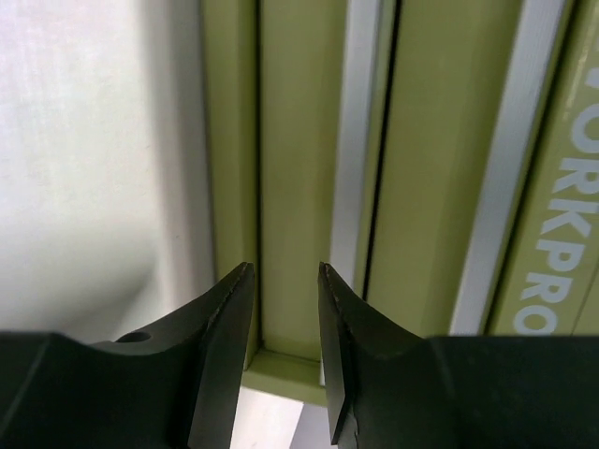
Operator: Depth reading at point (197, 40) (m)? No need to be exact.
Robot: 0.16
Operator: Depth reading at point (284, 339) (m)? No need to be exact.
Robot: 0.23
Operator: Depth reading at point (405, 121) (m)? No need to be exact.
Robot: 0.16
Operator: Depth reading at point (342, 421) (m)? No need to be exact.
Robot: 0.07
